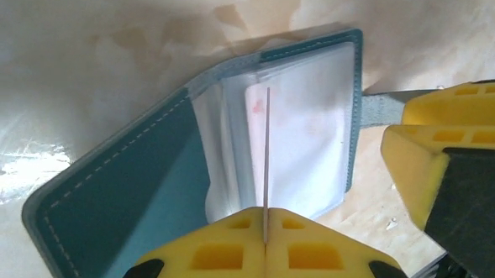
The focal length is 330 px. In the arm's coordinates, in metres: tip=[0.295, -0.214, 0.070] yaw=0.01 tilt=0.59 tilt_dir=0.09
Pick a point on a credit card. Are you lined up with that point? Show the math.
Credit card: at (267, 144)
Where the gripper would land: (196, 149)
Error right in the picture ~ 0.029 m
Error up in the picture ~ -0.004 m
Picture right, in the arm's axes = (cos(yaw), sin(yaw)) = (cos(0.01), sin(0.01)) = (1.000, 0.010)
Picture up, in the arm's axes = (-sin(yaw), cos(yaw)) = (-0.010, 1.000)
Move = error right * picture right + error up * picture up = 0.029 * (1.000, 0.010) + (-0.004) * (-0.010, 1.000) = (0.029, -0.004) m
Goal = tip + move = (0.295, -0.214) + (0.029, -0.004) = (0.324, -0.218) m
Distance to move = sqrt(0.029**2 + (-0.004)**2) = 0.029 m
Lined up (within 0.02 m)? 0.029 >= 0.02, so no
